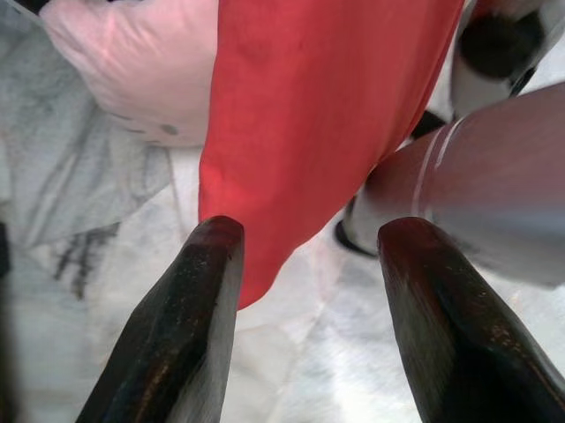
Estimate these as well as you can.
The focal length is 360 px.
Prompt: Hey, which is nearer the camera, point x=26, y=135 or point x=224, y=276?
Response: Point x=224, y=276

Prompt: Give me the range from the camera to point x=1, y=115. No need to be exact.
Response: 35 inches

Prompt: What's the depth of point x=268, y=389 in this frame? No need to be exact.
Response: 27 inches

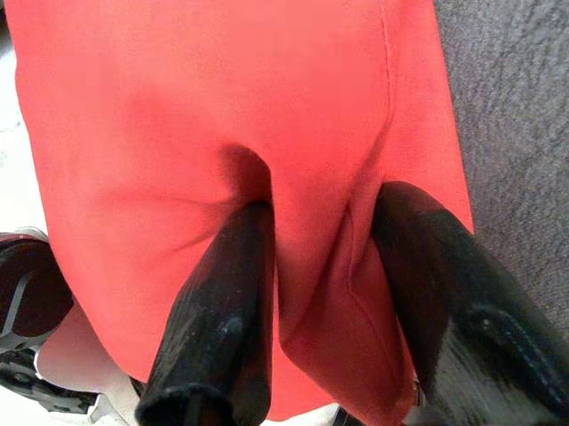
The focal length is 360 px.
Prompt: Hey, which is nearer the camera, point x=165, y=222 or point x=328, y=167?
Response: Point x=328, y=167

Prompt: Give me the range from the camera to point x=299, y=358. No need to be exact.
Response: 4 inches

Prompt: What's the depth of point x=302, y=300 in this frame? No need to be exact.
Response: 4 inches

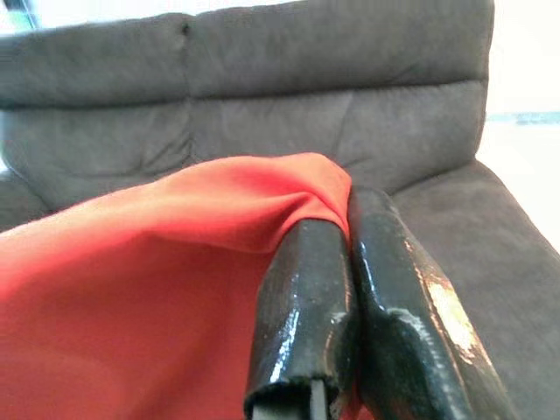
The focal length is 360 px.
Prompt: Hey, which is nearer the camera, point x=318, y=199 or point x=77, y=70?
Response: Point x=318, y=199

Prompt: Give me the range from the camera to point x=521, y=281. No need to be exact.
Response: 18 inches

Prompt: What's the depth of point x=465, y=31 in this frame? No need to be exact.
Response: 27 inches

